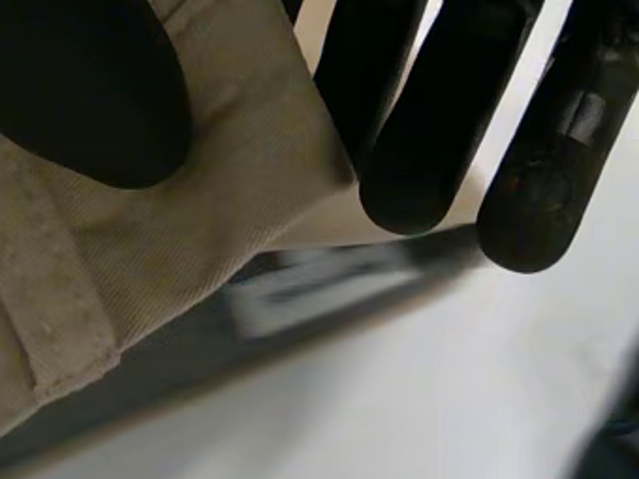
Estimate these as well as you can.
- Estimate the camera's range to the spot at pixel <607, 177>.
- 39.4 centimeters
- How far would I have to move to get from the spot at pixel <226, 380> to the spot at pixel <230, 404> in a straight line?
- 0.7 centimeters
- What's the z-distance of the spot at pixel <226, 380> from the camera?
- 20.5 centimeters
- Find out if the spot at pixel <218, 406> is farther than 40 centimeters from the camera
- no
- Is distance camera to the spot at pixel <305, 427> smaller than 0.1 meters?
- no
